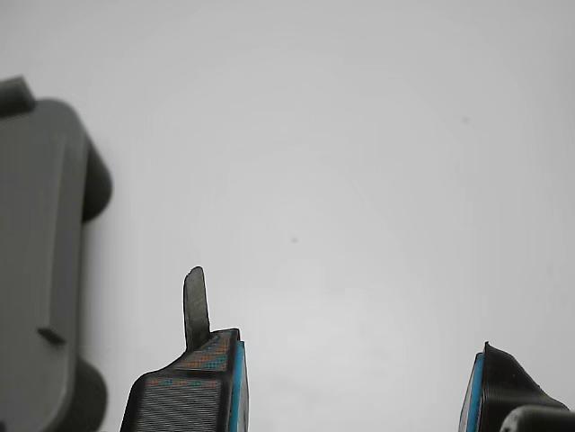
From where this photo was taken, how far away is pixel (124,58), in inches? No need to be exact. It's about 14 inches away.
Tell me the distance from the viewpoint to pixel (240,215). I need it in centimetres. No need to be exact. It's roughly 31 centimetres from the lens.
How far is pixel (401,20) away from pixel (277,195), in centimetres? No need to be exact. Best guess: 15 centimetres.
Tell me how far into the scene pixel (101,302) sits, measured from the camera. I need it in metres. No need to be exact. Maybe 0.30 metres.
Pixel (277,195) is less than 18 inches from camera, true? Yep
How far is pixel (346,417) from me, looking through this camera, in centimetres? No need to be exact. The camera is 27 centimetres from pixel (346,417).
